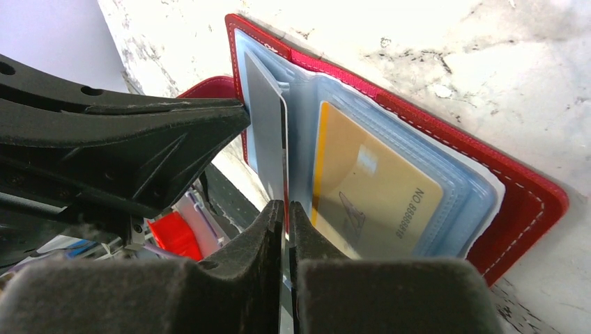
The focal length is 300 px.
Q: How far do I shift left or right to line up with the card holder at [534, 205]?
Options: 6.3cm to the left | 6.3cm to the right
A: 6.3cm to the right
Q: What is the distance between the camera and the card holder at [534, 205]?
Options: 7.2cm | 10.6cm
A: 7.2cm
